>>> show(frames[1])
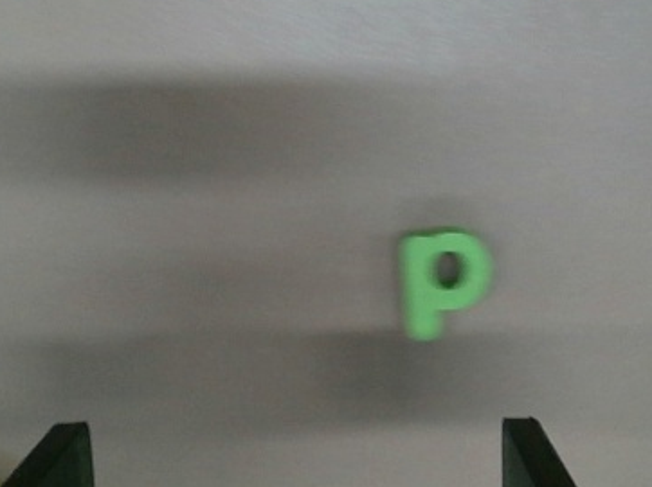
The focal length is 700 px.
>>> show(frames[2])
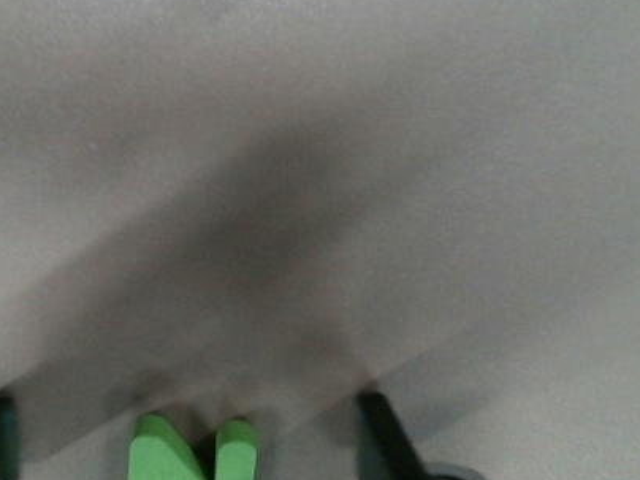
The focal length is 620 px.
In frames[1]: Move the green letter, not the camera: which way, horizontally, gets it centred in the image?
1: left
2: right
1
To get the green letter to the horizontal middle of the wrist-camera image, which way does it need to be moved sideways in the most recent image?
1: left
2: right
2
